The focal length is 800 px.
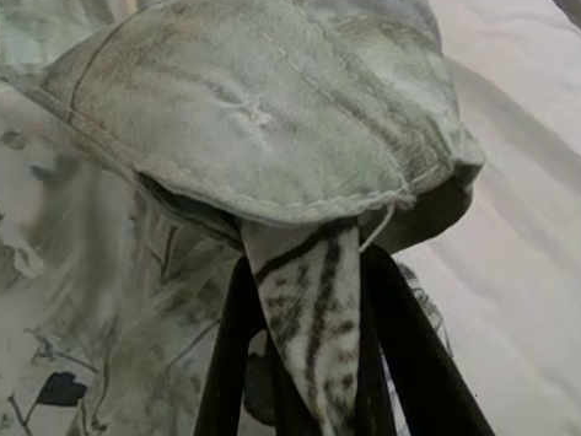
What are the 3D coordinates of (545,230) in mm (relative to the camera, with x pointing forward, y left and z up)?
(563, -175, -10)

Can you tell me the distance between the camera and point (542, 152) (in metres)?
0.593

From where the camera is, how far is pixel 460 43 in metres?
0.621

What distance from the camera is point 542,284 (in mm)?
546

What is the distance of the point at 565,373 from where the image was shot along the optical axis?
523 millimetres

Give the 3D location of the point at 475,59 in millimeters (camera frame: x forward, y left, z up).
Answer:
(623, -138, 117)

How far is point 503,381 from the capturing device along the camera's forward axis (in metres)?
0.500

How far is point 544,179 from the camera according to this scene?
58.0 centimetres

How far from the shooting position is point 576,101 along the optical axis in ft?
2.087

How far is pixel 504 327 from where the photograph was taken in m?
0.519

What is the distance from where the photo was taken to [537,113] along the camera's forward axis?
611mm

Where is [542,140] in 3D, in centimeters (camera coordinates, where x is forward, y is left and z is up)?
(59.8, -18.1, 5.5)
